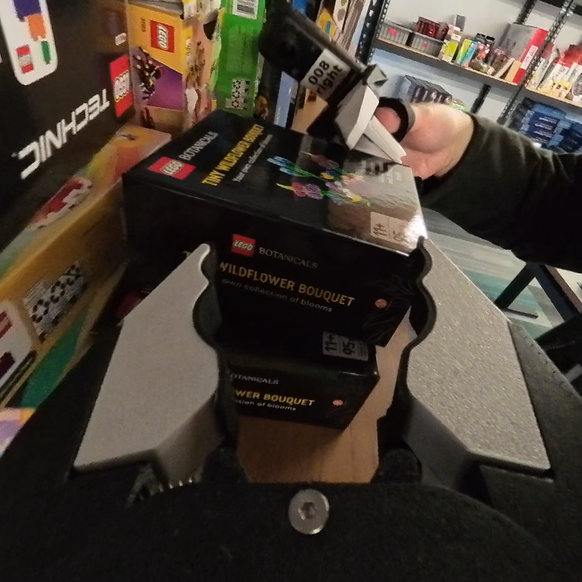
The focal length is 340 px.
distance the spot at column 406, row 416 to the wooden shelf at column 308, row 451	139 millimeters
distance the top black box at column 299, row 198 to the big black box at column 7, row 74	110 millimeters
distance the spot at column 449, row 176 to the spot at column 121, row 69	296 millimeters
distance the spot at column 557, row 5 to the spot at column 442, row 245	2185 millimeters
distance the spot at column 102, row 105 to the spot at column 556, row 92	3677 millimeters
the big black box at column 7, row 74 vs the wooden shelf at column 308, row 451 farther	the wooden shelf
